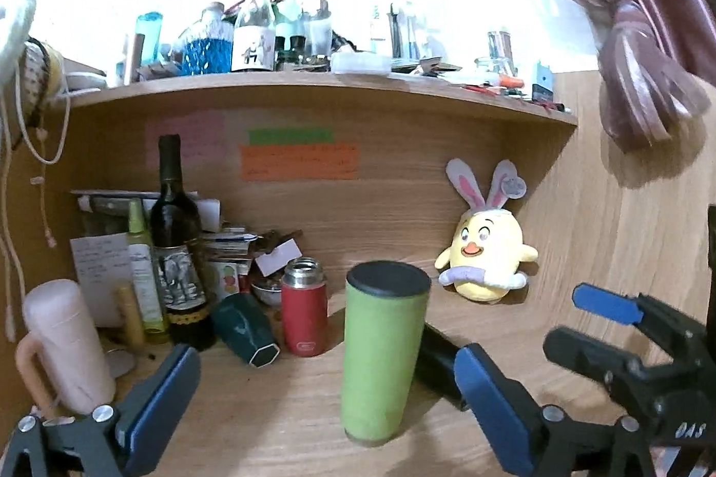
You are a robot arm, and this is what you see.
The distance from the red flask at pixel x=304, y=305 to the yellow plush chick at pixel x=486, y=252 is 34.0 cm.
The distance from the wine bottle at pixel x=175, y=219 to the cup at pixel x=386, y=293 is 27.8 cm.
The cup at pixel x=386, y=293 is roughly 5.9 cm across.
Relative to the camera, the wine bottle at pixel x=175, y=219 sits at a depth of 35.3 cm.
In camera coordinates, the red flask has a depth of 38.7 cm.
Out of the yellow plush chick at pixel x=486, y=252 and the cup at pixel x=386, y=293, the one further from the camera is the yellow plush chick.
